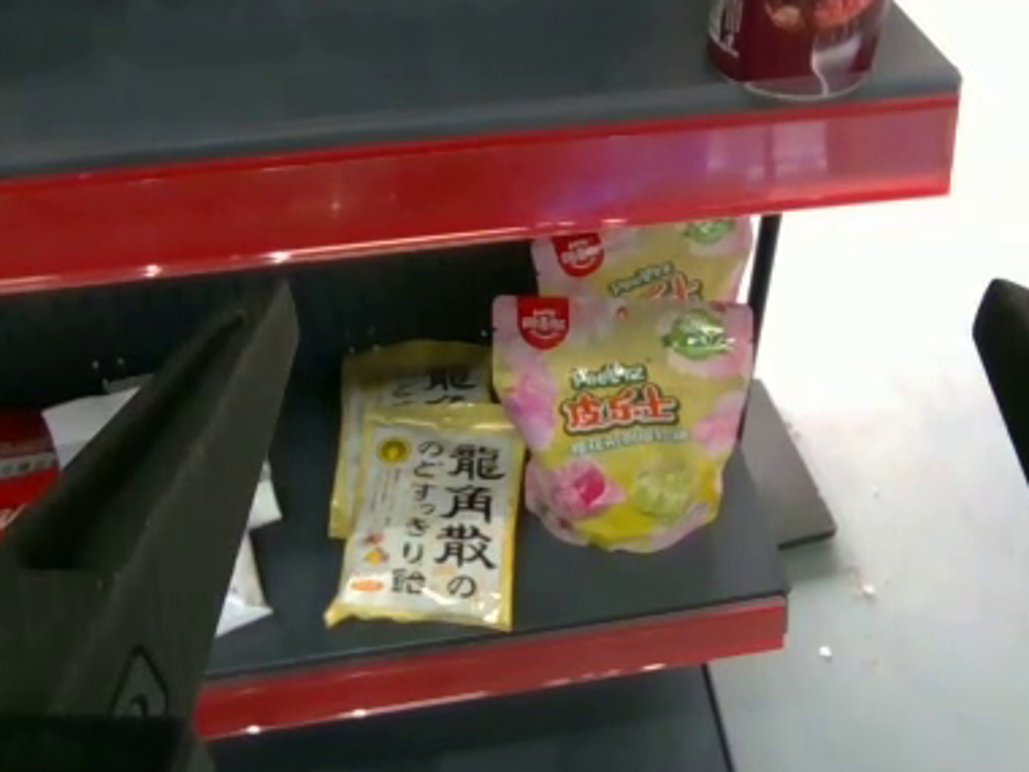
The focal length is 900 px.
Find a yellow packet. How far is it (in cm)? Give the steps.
Pixel: (431, 543)
Opposite edges: (361, 511), (515, 520)
Size in pixels = sqrt((515 - 361)**2 + (520 - 511)**2) = 154 px
True size ~ 12.0 cm
Distance from the camera = focal length * true size / size in pixels = 900 * 12.0 / 154 = 70.1 cm
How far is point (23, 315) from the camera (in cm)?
76.5
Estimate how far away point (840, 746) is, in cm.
110.8
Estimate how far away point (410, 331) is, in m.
0.833
